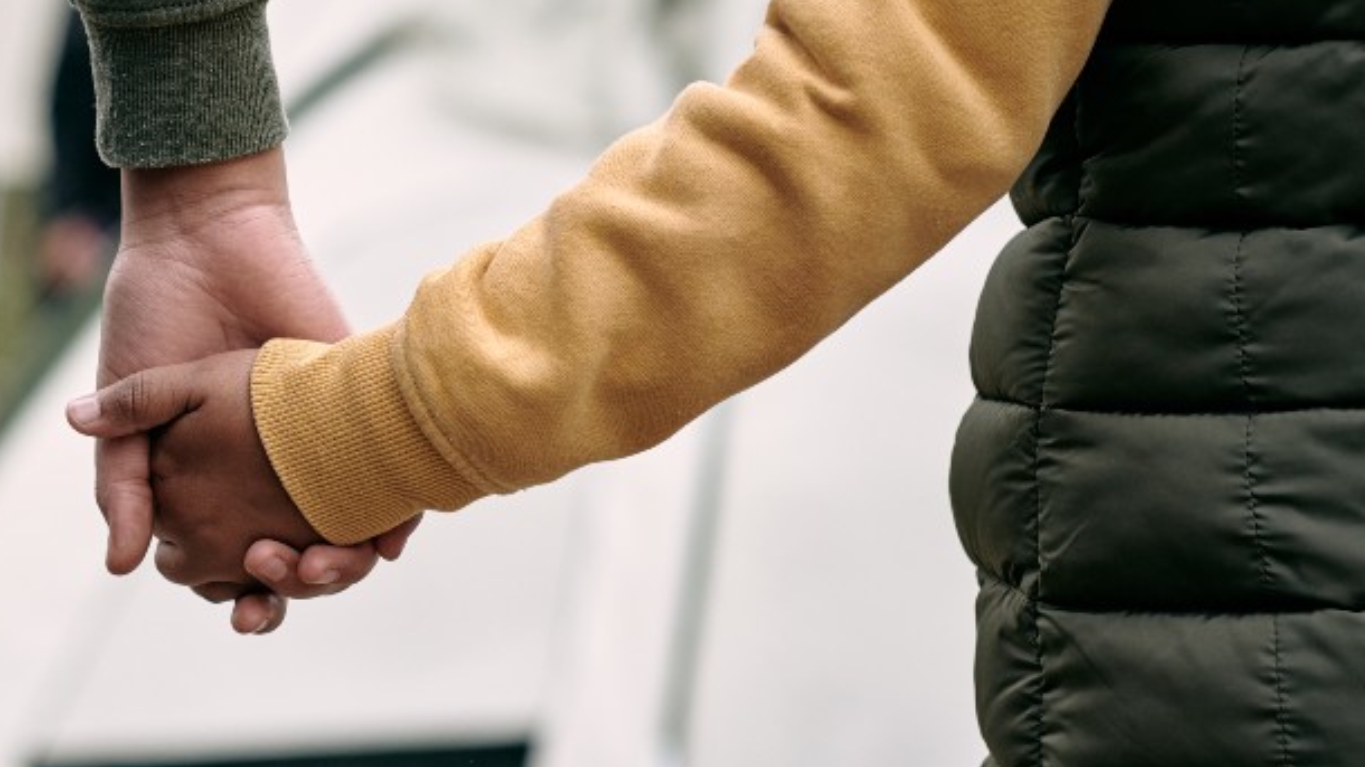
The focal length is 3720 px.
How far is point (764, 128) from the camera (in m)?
1.26
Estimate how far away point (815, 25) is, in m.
1.25
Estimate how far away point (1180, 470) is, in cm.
122.2
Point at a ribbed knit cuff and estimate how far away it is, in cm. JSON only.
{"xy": [347, 437], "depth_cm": 138.6}
